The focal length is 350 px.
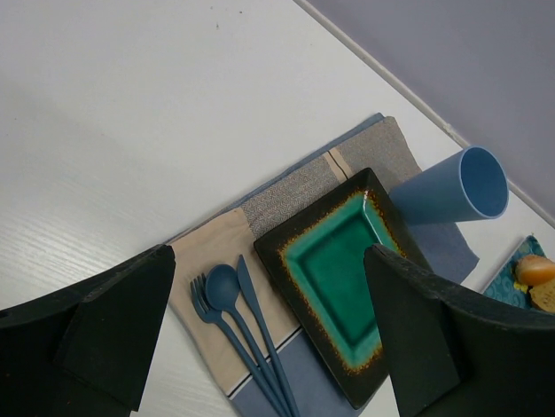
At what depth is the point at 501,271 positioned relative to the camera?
1.855ft

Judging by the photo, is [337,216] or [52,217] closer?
[52,217]

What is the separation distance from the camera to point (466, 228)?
0.557m

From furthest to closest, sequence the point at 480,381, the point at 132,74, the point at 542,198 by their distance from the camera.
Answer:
the point at 542,198 → the point at 132,74 → the point at 480,381

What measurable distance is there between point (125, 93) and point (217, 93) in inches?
3.94

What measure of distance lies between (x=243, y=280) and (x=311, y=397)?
139mm

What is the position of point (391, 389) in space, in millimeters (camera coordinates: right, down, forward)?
(135, 214, 404)

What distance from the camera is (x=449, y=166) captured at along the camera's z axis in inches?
15.22

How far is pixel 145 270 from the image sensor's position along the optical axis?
0.394 feet

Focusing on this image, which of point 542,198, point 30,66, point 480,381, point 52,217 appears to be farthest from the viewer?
point 542,198

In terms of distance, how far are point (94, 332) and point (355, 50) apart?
0.575 m

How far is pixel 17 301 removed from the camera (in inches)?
10.36

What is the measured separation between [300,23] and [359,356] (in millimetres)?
454

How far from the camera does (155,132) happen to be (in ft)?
1.160

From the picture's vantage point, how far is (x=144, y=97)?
35.8cm

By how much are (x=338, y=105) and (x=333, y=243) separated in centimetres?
20.6

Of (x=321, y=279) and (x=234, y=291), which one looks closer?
(x=234, y=291)

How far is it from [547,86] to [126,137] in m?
0.582

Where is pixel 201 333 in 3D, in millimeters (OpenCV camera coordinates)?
(-69, 114, 315)

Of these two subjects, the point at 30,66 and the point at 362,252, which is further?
the point at 362,252

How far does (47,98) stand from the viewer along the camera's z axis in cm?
31.5

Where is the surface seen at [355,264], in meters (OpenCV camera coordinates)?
(0.095, 0.068, 0.417)

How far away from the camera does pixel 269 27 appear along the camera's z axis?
472 mm
